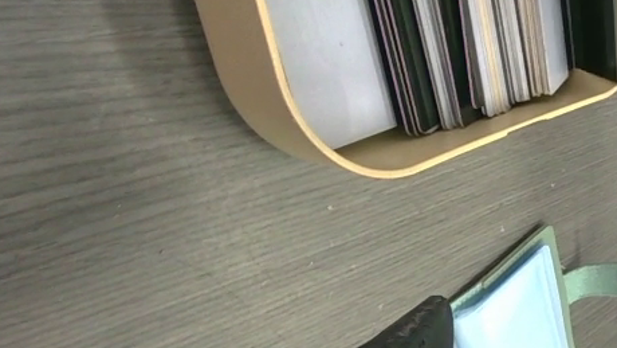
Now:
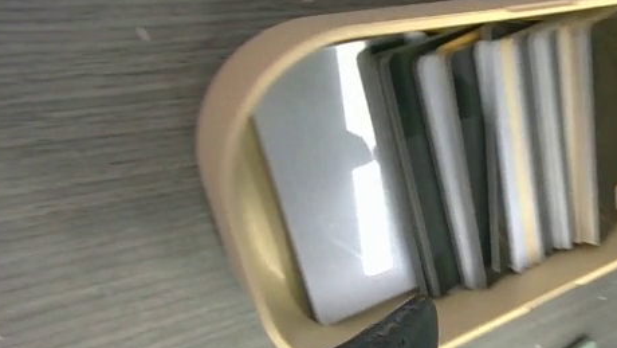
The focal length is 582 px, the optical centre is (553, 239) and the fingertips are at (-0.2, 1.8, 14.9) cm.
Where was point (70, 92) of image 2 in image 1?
out of view
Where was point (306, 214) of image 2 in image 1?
[292, 28]
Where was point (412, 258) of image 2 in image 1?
[393, 92]
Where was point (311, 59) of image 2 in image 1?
out of view
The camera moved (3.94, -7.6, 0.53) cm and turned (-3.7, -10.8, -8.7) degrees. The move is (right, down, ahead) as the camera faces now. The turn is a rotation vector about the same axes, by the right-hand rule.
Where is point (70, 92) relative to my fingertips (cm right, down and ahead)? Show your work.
Match in image 1: out of view, so can't triangulate
Estimated depth ≈ 13.9 cm
Right of the camera ≈ -11.7 cm
Down from the camera ≈ -3.6 cm
From the fingertips = (right, down, depth) - fingertips = (-11.7, -3.6, 13.9) - (-0.2, 1.8, 14.9) = (-11.5, -5.4, -1.0) cm
If I closed now, would that point be between the fingertips? no
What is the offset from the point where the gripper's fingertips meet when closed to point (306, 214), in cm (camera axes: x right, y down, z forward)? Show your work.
Match in image 1: (292, 28)
Lens distortion: small
Without the rotation = (292, 28) rotated by (3.7, 10.8, 8.7) degrees = (445, -30)
Shift in y = -30 - 214 = -244 px
Pixels from centre = -30 - 239 = -269 px
Depth = (focal length · move down - pixels from centre · move ahead) / shift = (582 · (-7.6) - (-269) · 0.53) / (-244) = (-4423.2 - (-142.57)) / (-244) = -4280.63 / (-244) = 17.5 cm
Right of the camera = (x - centre x) · depth / focal length = (306 - 553) · 17.5 / 582 = -7.4 cm
Down from the camera = (y - centre y) · depth / focal length = (214 - 239) · 17.5 / 582 = -0.8 cm
From the fingertips = (right, down, depth) - fingertips = (-7.4, -0.8, 17.5) - (-0.2, 1.8, 14.9) = (-7.2, -2.6, 2.6) cm
If I closed now, would that point be between the fingertips? no
